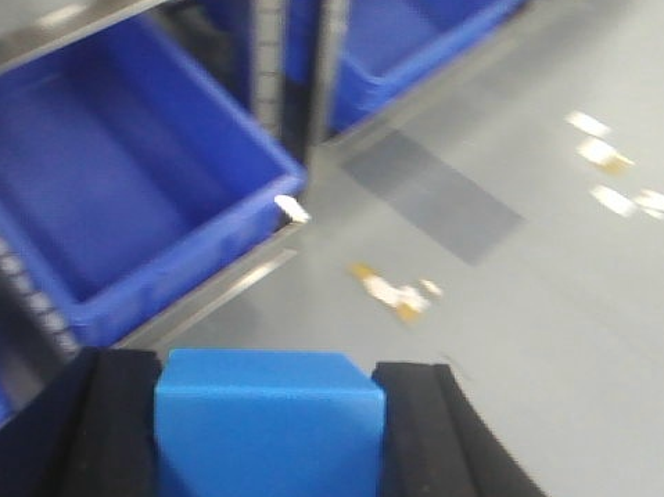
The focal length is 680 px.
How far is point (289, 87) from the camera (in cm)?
120.1
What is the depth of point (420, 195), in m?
1.372
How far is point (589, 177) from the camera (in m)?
1.405
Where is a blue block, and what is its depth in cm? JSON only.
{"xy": [268, 436], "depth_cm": 11.0}
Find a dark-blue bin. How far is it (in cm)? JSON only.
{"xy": [126, 179], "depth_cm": 109.9}
